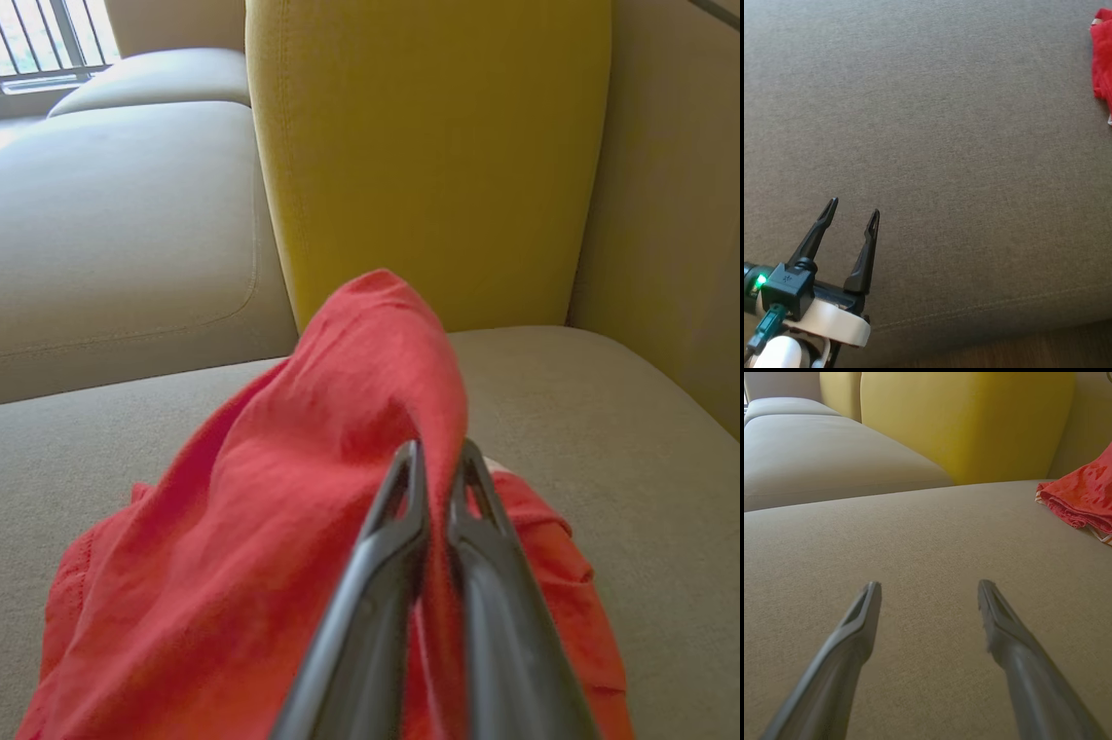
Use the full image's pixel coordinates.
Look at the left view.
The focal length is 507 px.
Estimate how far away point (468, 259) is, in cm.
48.1
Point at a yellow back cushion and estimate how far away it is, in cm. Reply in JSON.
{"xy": [429, 154], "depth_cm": 42.0}
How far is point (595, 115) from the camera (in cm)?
41.1
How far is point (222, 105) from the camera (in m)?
1.252
